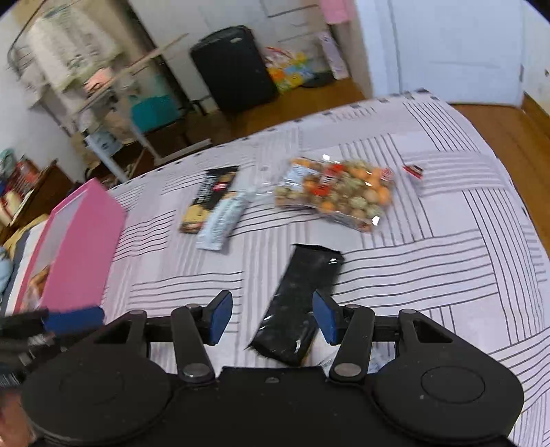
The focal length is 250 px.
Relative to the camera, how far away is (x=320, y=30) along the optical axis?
122.1 centimetres

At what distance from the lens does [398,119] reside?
0.35 meters

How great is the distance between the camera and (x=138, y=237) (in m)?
0.41

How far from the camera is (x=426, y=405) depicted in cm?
3.9

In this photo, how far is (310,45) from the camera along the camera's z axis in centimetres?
130.4

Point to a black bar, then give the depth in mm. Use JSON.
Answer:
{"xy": [303, 295], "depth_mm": 237}

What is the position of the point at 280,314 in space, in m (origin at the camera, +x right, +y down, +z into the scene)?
(0.008, 0.070, 0.233)

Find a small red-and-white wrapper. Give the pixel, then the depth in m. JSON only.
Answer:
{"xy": [414, 171], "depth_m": 0.249}

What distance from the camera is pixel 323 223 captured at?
0.954ft

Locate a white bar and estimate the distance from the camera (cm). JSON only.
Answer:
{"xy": [223, 220], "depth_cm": 31.8}

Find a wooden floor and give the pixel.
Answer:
(508, 130)

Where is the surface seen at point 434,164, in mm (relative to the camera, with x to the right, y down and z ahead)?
(212, -97, 276)

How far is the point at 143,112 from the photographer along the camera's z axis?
1.23 m

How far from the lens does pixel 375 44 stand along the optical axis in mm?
807

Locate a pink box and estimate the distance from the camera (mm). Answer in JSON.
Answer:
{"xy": [75, 248], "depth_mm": 335}

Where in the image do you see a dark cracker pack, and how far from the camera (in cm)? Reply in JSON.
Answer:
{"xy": [211, 199], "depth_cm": 36.9}

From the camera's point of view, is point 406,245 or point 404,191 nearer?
point 406,245

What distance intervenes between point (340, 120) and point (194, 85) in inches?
59.08

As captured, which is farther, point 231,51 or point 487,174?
point 231,51

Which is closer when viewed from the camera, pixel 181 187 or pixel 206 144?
pixel 181 187

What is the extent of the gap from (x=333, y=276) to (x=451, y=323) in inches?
4.93

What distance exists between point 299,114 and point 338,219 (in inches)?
47.04

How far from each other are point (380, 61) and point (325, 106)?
0.43 metres
